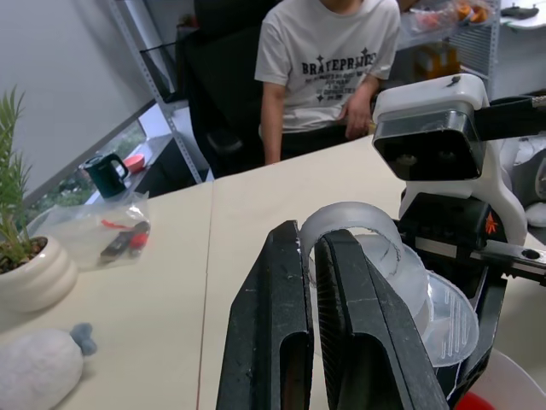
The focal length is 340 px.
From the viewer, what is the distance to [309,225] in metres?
0.09

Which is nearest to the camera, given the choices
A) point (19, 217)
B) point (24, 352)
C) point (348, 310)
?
point (348, 310)

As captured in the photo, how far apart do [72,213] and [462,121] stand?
0.61 meters

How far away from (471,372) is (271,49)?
3.431ft

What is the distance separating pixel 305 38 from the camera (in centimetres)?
100.2

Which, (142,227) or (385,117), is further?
(142,227)

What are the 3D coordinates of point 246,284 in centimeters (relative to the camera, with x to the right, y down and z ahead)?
(-0.6, 1.7, 7.5)

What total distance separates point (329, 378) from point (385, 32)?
1.17 metres

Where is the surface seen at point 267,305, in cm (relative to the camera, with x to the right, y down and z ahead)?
(-0.1, 1.9, 6.6)

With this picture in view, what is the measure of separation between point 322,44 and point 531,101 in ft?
3.27

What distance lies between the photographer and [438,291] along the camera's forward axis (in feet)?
0.40

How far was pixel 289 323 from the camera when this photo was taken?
62 mm

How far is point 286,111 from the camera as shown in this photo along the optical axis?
113.3cm

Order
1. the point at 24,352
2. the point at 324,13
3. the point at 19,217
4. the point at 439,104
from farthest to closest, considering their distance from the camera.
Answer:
the point at 324,13 → the point at 19,217 → the point at 24,352 → the point at 439,104

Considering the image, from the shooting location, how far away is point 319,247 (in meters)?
0.09

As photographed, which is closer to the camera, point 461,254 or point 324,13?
point 461,254

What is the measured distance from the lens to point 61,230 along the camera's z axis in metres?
0.54

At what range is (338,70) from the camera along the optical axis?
1058 mm

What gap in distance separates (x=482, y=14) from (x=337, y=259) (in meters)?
1.60

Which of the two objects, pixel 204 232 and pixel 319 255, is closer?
pixel 319 255

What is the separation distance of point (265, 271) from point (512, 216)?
0.15 metres

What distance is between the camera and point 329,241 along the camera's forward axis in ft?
0.27

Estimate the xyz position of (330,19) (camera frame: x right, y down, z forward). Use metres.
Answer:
(0.171, -0.546, 0.980)
